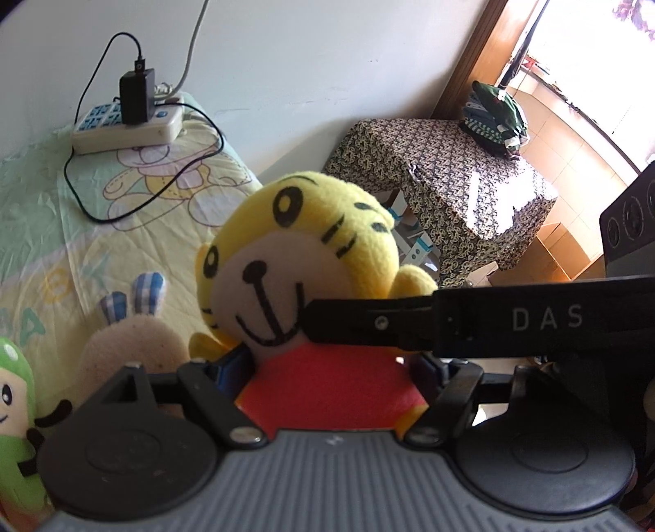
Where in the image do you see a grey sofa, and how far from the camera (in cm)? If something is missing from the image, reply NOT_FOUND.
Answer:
NOT_FOUND
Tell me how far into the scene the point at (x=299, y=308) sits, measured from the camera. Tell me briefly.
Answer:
That's 11.5 cm.
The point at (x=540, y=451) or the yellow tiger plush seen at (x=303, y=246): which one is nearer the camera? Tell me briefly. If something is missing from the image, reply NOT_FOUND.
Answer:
Pretty sure it's the point at (x=540, y=451).
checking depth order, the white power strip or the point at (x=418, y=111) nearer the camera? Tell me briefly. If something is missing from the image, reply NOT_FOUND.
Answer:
The white power strip.
